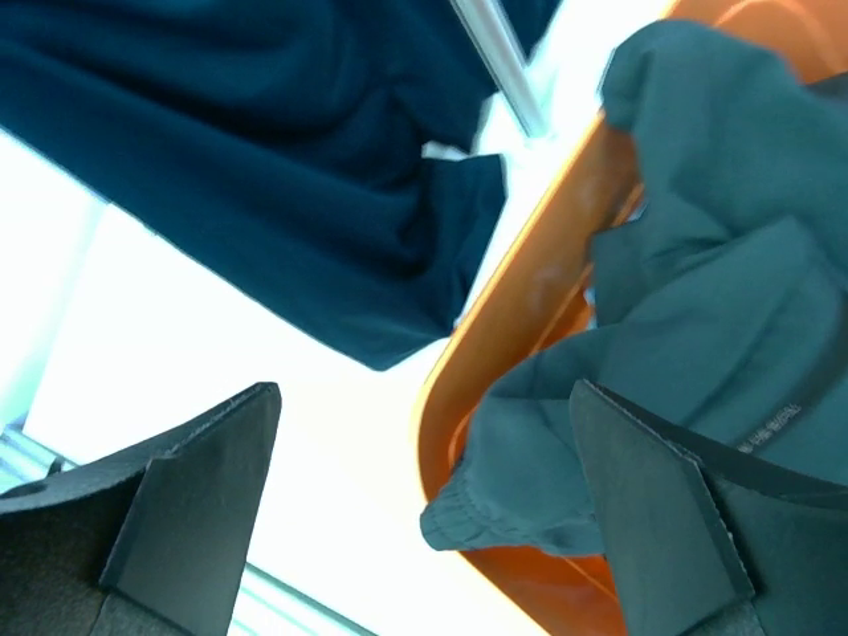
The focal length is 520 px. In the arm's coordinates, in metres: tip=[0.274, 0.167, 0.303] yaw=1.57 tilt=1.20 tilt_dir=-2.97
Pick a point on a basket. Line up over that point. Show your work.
Basket: at (530, 305)
Spot straight below the gripper: (510, 420)
Error right in the image ≈ -0.009 m, ignoring height (the point only appears right of the landing spot because of the viewpoint)
Error up in the image ≈ 0.082 m
Image right, in the arm's axes = (cos(yaw), sin(yaw)) = (cos(1.57), sin(1.57)) = (0.001, 1.000)
Image up, in the arm's axes = (-sin(yaw), cos(yaw)) = (-1.000, 0.001)
Move = error right · image right + error up · image up = -0.009 · (0.001, 1.000) + 0.082 · (-1.000, 0.001) = (-0.082, -0.009) m
Goal = tip + move = (0.274, 0.167) + (-0.082, -0.009) = (0.192, 0.158) m
Distance to move = √((-0.082)² + (-0.009)²) = 0.082 m
Lined up already (within 0.02 m)? 0.082 ≥ 0.02, so no
